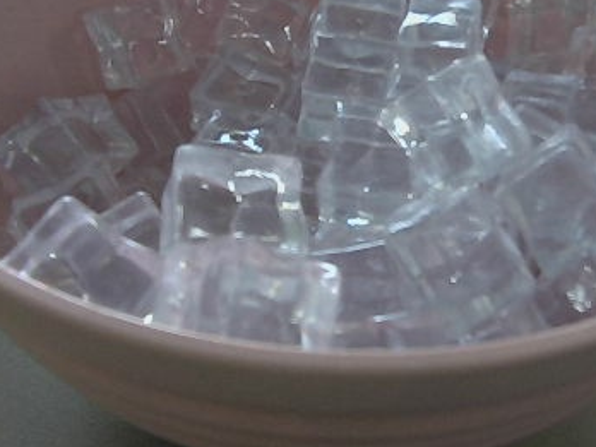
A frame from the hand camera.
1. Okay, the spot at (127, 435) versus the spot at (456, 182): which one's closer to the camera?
The spot at (456, 182).
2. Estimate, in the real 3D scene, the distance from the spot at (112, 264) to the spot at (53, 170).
The distance is about 65 mm.
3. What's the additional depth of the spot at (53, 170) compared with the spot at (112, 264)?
The spot at (53, 170) sits 56 mm further back.
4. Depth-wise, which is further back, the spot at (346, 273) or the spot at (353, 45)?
My answer is the spot at (353, 45).
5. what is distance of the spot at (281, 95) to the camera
About 226 mm.
